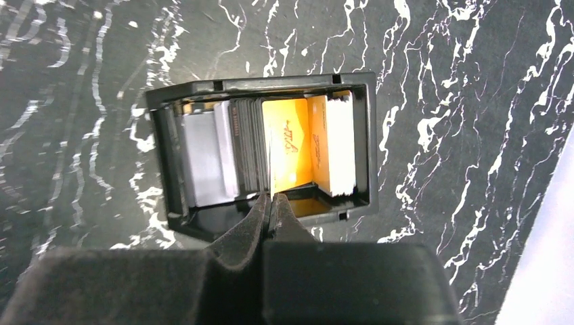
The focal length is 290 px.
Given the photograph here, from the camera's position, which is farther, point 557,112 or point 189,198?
point 557,112

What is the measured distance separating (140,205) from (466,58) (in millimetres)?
396

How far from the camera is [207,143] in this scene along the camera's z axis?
267mm

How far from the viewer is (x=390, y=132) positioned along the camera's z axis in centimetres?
33.6

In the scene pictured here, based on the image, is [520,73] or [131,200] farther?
[520,73]

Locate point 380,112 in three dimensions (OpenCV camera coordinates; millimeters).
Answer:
(104, -59, 328)

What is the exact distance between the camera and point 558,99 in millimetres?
398

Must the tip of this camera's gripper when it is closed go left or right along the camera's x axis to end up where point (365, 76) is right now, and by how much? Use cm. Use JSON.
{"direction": "right", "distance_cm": 6.9}

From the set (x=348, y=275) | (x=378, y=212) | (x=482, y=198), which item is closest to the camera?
(x=348, y=275)

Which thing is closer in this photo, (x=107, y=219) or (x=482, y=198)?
(x=107, y=219)

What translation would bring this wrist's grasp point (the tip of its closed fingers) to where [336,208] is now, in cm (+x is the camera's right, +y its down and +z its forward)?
(5.0, 2.0, 10.4)

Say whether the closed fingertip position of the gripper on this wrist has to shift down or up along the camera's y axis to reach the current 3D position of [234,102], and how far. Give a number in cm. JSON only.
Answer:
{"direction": "up", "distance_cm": 7.3}

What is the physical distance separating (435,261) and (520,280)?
0.56 meters

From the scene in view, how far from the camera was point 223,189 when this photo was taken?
0.28 m

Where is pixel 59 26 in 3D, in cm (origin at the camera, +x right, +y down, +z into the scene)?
(-18.5, -11.3, 23.6)

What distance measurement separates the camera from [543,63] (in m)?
0.38

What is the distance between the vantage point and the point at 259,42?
0.28 m

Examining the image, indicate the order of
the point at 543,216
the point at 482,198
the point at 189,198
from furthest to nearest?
the point at 543,216 → the point at 482,198 → the point at 189,198

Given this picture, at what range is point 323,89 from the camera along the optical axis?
0.783ft

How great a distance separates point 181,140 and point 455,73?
319 millimetres

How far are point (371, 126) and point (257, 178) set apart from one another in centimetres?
11.3

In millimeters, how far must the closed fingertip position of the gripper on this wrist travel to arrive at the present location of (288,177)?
138

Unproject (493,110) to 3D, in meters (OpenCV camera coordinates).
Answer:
(0.263, -0.071, 0.371)

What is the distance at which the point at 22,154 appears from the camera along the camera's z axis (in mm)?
244

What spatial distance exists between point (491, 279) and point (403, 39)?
0.37 metres

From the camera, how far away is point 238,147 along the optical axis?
0.27 m

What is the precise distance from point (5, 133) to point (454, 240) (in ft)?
1.63
